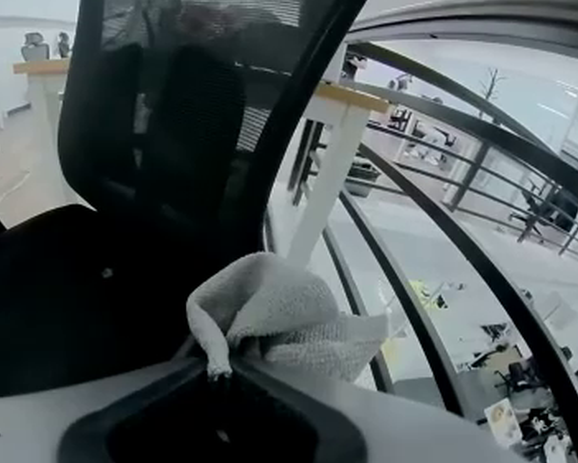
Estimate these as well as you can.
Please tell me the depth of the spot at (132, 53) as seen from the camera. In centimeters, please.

28 cm

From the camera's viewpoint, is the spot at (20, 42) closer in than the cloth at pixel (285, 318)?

No

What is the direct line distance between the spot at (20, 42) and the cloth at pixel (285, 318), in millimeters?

4780 mm

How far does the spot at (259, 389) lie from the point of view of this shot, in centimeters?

8 cm

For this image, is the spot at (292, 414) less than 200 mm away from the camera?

Yes

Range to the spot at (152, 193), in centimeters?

34 cm

